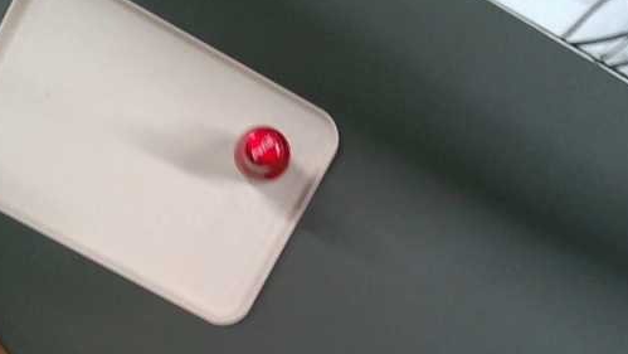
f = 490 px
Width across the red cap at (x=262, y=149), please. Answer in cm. 5.2 cm.
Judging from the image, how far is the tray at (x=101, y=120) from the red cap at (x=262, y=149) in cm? 21.4 cm.
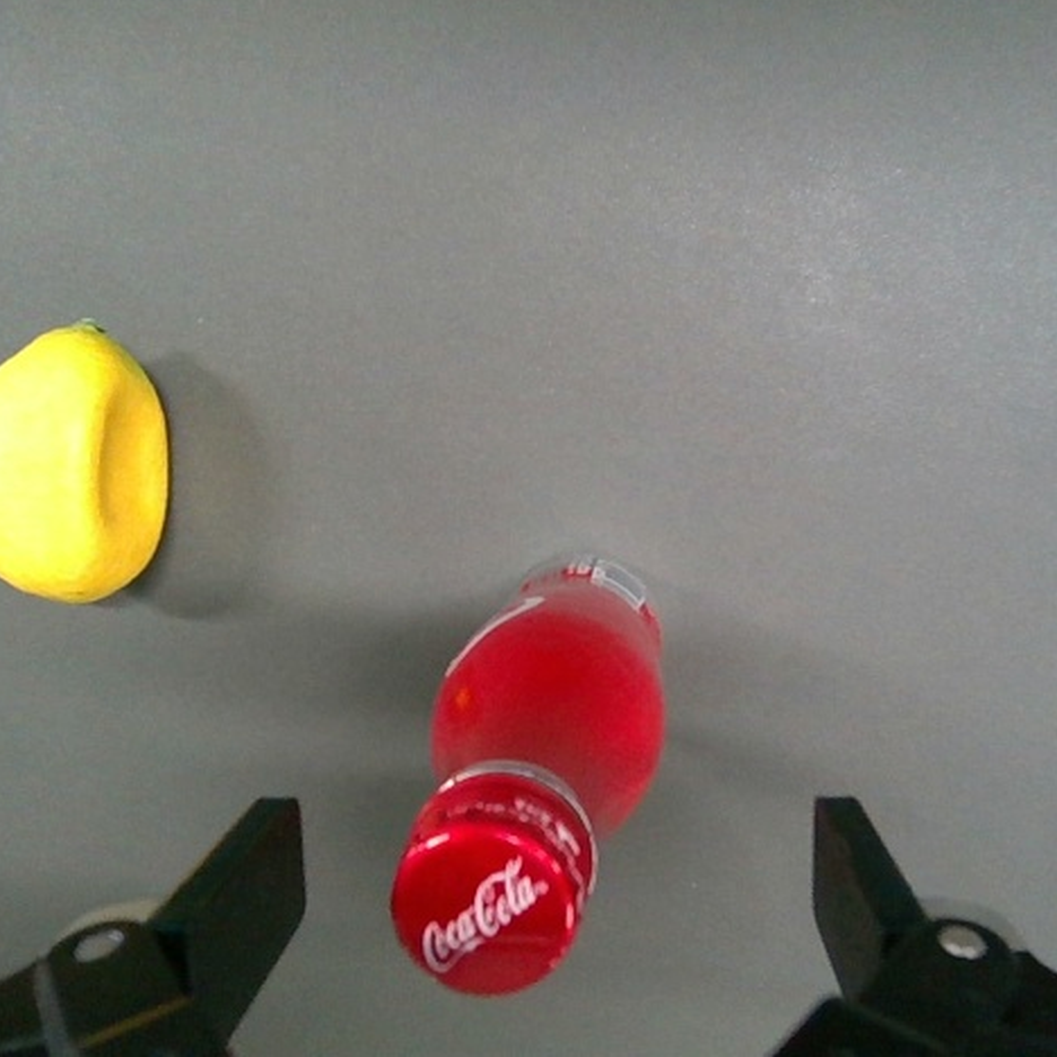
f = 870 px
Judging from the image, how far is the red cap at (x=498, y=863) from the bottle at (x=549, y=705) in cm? 4.5 cm.
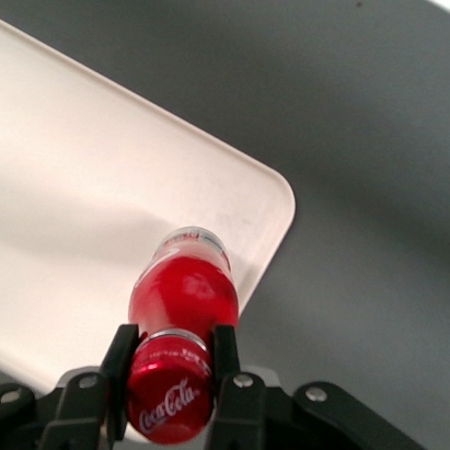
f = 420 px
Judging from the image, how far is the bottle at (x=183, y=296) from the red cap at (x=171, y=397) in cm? 4.7 cm.
